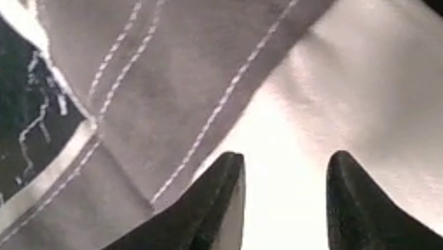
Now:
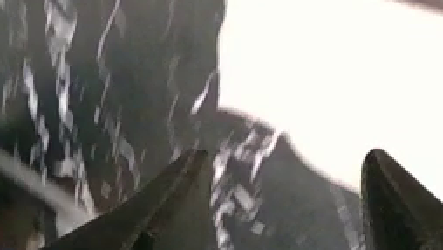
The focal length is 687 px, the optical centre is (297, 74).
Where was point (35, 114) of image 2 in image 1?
out of view
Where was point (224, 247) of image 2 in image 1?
out of view
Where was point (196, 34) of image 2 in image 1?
hidden
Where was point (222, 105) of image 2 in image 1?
out of view
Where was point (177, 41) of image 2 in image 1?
hidden
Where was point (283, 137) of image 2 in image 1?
out of view
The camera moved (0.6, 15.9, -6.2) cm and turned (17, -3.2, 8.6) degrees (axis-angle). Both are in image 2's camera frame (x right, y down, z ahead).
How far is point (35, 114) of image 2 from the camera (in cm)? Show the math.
Same point in image 1: out of view, so can't triangulate
Depth ~ 44.4 cm
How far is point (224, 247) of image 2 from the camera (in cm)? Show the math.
Same point in image 1: out of view, so can't triangulate
Depth ~ 37.6 cm
